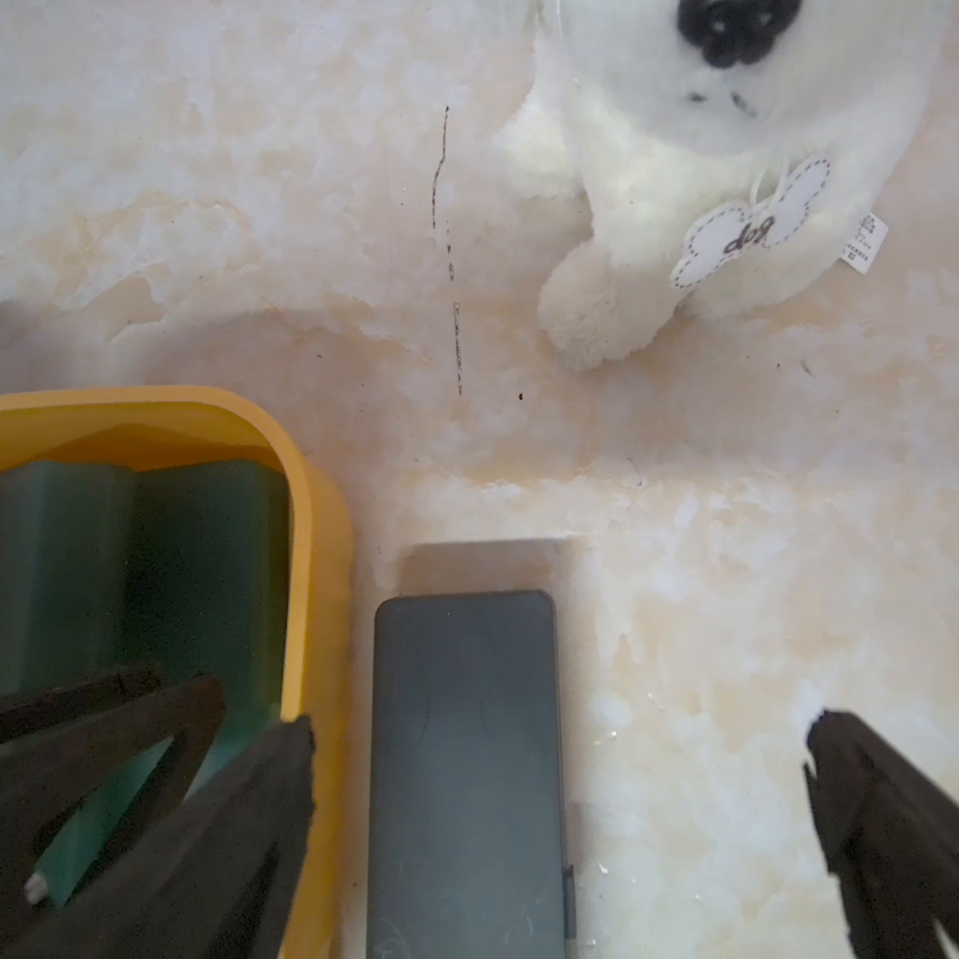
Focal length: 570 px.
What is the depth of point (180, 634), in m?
0.22
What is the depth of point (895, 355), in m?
0.26
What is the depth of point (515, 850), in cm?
19.7
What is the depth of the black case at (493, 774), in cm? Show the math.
Real size ≈ 6.9 cm
Edge pixels: (370, 774), (562, 774)
Size in the image = 562 − 370 = 192 px
Depth = focal length × real size ÷ size in the image = 570 × 6.9 ÷ 192 = 20.5 cm
